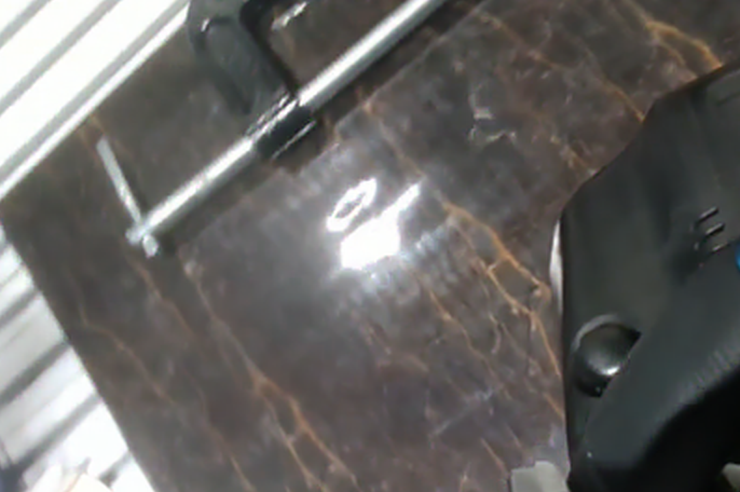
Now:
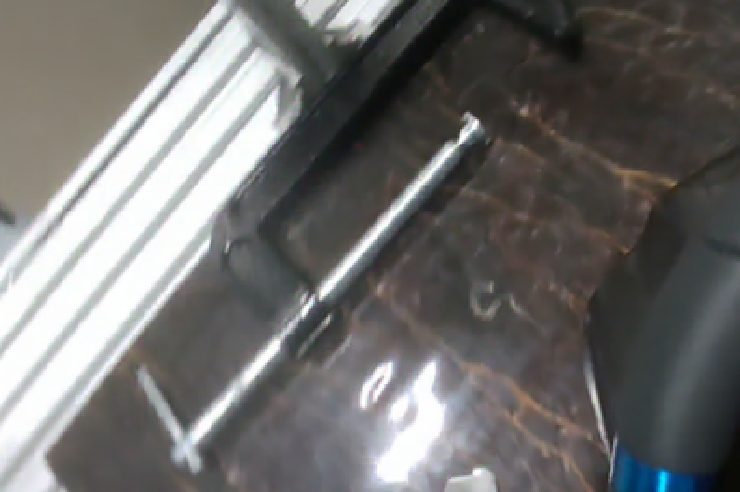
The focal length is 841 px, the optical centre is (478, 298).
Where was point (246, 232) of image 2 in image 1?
[228, 11]
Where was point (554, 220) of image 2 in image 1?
[569, 66]
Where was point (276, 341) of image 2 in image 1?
[249, 140]
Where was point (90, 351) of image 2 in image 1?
[48, 107]
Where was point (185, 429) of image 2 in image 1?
[143, 211]
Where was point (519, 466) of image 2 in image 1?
[485, 319]
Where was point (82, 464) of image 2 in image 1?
[32, 225]
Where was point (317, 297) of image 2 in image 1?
[298, 101]
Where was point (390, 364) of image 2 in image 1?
[368, 187]
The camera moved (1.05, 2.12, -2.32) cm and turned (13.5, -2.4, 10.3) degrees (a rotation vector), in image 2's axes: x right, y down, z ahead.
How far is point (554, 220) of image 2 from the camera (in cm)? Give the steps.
Match in image 1: (569, 66)
Lens distortion: small
Corrected for the turn = (569, 66) rotated by (-13.5, 2.4, -10.3) degrees = (577, 253)
Disparity in y = 253 − 220 = 33 px
Pixels from centre = 253 − 298 = -45 px
Depth = (focal length × move down − pixels from centre × move ahead) ÷ disparity = (841 × 2.12 − (-45) × (-2.32)) ÷ 33 = (1782.92 − 104.4) ÷ 33 = 1678.52 ÷ 33 = 50.9 cm
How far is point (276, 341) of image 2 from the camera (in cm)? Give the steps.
Match in image 1: (249, 140)
Lens distortion: small
Corrected for the turn = (249, 140) rotated by (-13.5, 2.4, -10.3) degrees = (282, 379)
Disparity in y = 379 − 341 = 38 px
Pixels from centre = 379 − 298 = 81 px
Depth = (focal length × move down − pixels from centre × move ahead) ÷ disparity = (841 × 2.12 − 81 × (-2.32)) ÷ 38 = (1782.92 − (-187.92)) ÷ 38 = 1970.84 ÷ 38 = 51.9 cm
